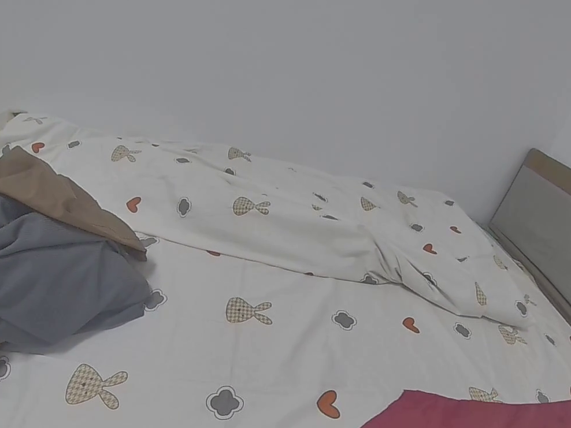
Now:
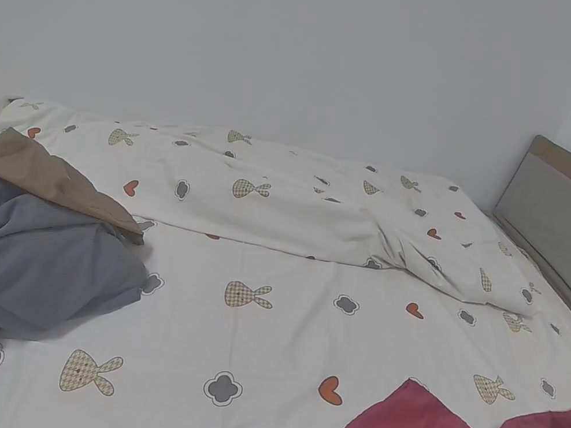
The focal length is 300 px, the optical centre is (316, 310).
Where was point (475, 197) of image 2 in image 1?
[470, 211]
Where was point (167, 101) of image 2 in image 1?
[168, 118]
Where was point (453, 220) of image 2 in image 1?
[449, 235]
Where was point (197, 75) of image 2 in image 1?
[198, 93]
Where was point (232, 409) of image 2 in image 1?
[234, 422]
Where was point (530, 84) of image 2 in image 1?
[524, 98]
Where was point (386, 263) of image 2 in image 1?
[383, 278]
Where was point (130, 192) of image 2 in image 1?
[132, 209]
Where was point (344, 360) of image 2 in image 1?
[342, 374]
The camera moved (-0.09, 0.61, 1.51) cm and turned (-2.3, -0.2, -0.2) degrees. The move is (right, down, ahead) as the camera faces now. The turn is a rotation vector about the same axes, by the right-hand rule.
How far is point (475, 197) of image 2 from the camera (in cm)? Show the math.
Match in image 1: (470, 211)
Lens distortion: too large to triangulate
Estimated depth ~ 119.3 cm
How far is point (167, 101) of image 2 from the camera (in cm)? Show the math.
Match in image 1: (168, 118)
Lens distortion: too large to triangulate
Estimated depth ~ 77.4 cm
